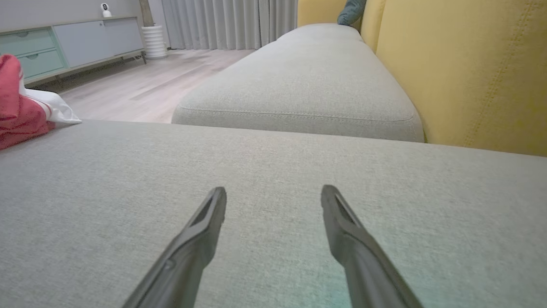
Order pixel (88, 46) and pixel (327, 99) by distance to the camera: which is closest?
Pixel (327, 99), it seems.
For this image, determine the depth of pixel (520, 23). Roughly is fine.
Close to 31 centimetres.
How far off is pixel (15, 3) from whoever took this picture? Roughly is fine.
Maybe 184 centimetres.
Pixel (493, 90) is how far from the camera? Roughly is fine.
Around 35 centimetres.
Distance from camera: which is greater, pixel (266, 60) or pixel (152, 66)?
I think pixel (152, 66).
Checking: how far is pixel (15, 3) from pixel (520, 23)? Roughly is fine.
About 305 centimetres, straight-line.
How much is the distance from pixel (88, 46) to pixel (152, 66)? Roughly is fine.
~64 centimetres
